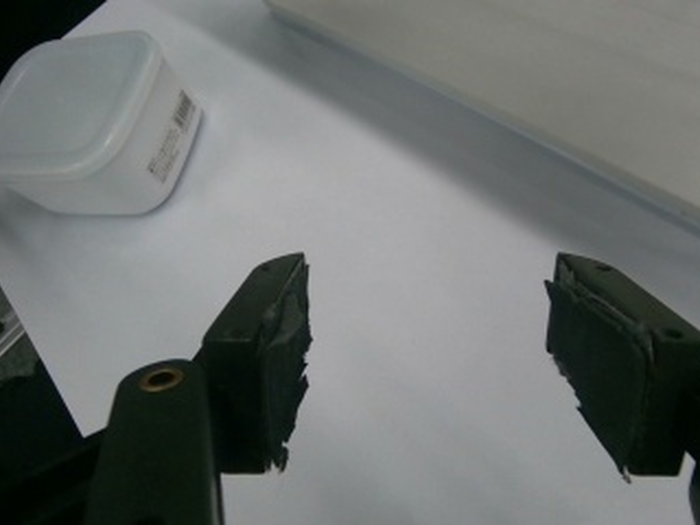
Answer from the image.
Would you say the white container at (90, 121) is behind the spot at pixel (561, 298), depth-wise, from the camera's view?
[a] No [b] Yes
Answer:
b
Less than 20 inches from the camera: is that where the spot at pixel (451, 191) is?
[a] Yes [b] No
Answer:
a
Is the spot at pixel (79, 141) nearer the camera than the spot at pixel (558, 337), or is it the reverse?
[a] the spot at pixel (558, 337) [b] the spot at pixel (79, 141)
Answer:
a
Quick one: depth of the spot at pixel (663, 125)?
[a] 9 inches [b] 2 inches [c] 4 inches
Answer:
a
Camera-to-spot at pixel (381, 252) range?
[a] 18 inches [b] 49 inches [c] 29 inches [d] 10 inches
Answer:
d
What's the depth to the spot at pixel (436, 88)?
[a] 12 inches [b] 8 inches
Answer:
a
